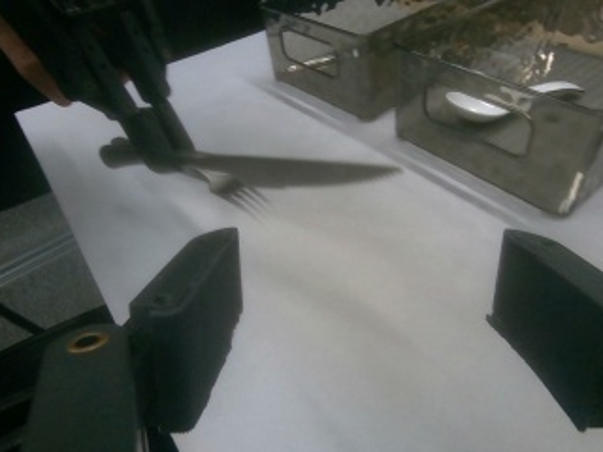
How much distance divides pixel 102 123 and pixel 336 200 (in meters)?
0.270

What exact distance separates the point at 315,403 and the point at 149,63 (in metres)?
0.211

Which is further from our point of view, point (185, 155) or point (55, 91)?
point (185, 155)

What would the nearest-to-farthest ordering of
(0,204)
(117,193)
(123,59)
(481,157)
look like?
(123,59) < (481,157) < (117,193) < (0,204)

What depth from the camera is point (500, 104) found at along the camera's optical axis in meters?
0.241

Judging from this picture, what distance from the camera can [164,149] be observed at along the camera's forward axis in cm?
25.2

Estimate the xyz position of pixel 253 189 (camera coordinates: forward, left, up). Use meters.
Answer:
(0.315, 0.036, 0.028)

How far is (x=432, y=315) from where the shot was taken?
216 millimetres

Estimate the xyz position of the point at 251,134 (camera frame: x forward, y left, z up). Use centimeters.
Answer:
(37.2, 4.4, 8.2)

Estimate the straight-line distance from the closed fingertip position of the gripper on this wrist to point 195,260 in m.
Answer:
0.047

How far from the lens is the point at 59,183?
354mm

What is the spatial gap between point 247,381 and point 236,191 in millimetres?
154

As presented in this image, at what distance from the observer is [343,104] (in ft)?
1.231

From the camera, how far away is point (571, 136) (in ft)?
0.705

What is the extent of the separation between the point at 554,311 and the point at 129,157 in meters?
0.296

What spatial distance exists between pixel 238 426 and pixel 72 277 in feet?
3.904

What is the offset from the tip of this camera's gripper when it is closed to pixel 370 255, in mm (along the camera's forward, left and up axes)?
(140, -26, -11)

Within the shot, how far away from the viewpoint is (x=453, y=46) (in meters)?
0.333

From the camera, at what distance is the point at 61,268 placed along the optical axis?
123.8cm

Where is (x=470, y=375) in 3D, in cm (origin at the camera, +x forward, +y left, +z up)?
(19.0, -8.1, -7.2)

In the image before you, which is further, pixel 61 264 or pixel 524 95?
pixel 61 264

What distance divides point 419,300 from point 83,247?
227 millimetres

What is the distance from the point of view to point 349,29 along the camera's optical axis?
0.453 metres

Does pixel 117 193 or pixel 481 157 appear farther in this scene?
pixel 117 193

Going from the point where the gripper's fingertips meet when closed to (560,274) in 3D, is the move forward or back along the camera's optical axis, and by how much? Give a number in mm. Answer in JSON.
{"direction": "back", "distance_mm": 37}

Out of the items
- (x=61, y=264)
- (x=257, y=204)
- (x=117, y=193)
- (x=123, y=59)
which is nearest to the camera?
(x=123, y=59)

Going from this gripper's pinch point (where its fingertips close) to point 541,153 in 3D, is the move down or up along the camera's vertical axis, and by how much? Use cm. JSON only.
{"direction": "up", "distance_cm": 5.0}
